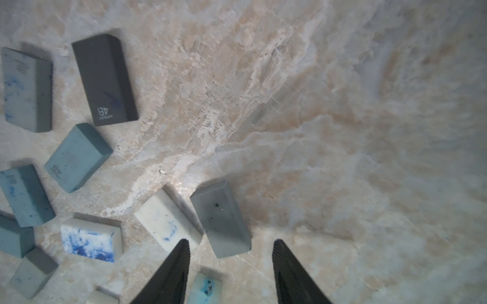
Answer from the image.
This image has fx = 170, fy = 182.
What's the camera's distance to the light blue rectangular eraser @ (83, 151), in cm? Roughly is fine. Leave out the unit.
11
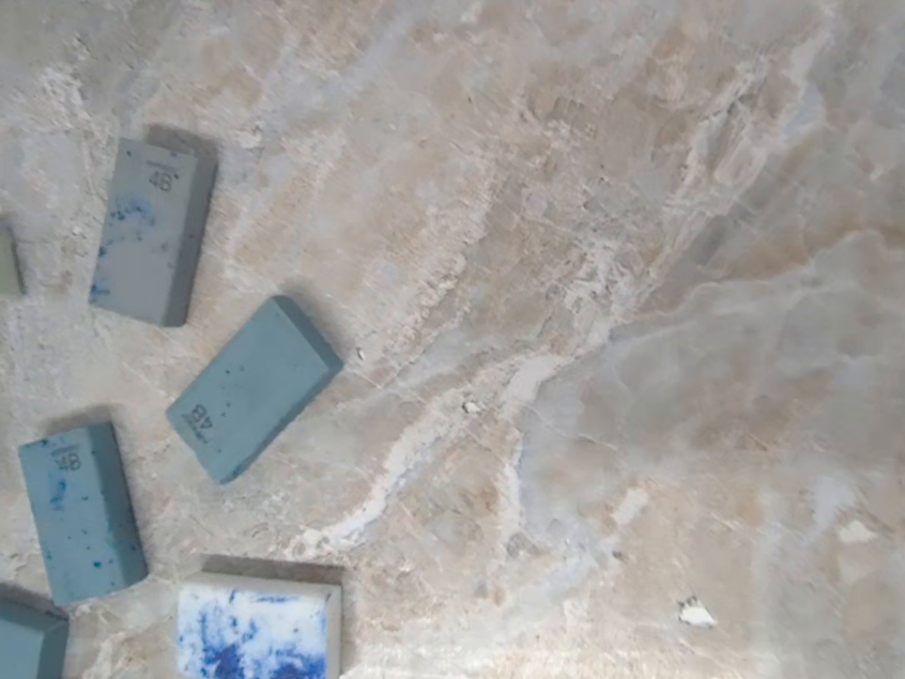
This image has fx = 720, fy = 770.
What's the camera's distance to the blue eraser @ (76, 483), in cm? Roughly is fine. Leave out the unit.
20
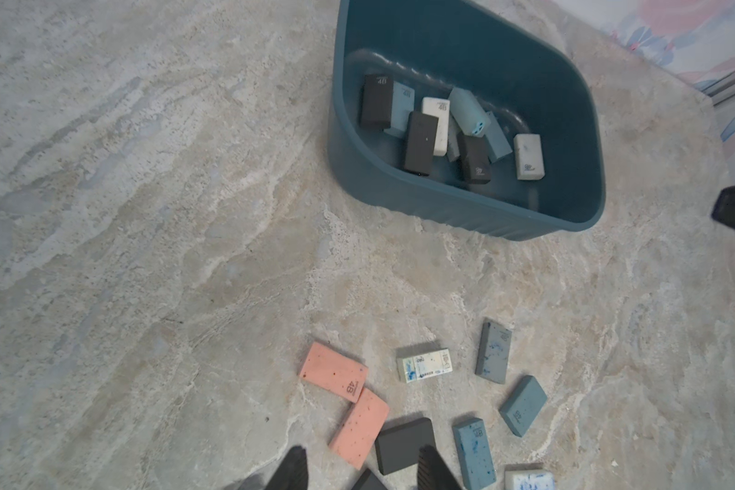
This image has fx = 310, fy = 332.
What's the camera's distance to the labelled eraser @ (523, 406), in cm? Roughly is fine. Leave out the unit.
26
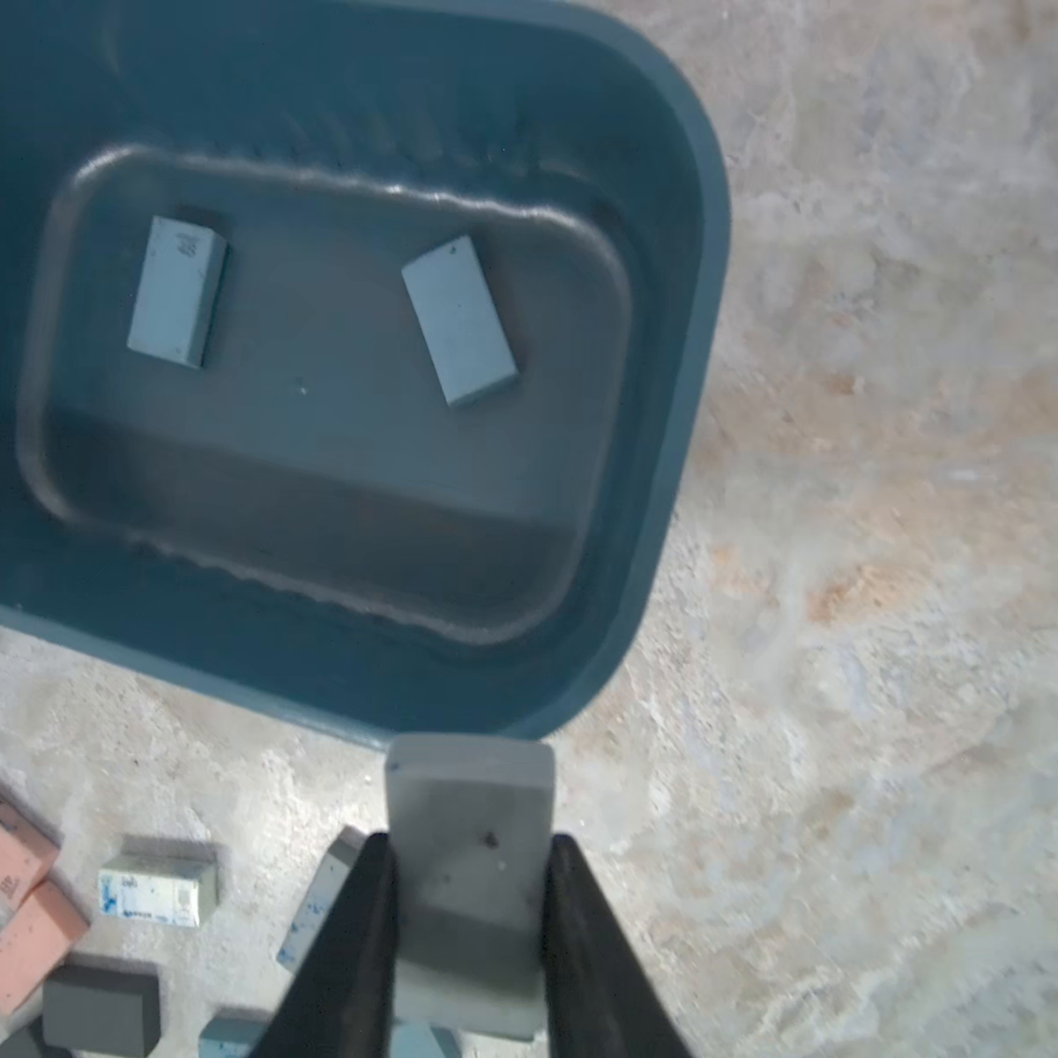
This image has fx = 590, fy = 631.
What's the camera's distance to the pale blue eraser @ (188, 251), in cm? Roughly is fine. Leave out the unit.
20
